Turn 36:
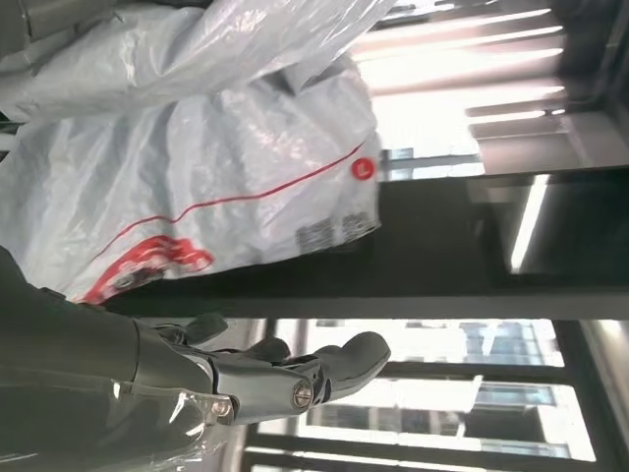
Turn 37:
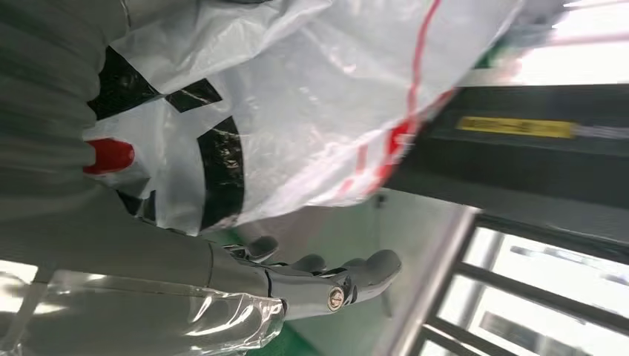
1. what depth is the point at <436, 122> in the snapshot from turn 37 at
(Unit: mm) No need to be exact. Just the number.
362
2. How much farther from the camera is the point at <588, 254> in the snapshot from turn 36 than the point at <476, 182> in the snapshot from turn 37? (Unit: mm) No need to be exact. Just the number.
85
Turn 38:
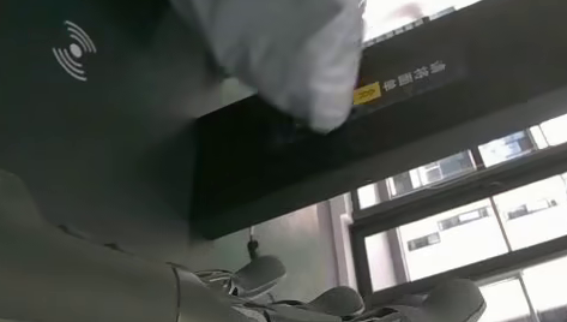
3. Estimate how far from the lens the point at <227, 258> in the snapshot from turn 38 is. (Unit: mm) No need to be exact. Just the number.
565
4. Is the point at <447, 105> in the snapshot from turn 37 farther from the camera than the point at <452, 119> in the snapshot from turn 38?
no
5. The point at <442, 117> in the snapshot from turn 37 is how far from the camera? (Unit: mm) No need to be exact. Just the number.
363
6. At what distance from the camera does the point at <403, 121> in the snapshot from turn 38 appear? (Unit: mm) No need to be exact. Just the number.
463
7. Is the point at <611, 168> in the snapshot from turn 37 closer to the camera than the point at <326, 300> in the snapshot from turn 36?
yes
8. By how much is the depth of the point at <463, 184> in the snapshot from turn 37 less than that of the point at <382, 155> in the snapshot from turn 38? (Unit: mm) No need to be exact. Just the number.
159
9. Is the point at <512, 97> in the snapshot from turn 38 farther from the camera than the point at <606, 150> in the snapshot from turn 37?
yes
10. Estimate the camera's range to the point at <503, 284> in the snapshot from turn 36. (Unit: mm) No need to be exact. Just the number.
374
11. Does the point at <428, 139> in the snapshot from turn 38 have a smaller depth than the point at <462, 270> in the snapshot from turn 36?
no
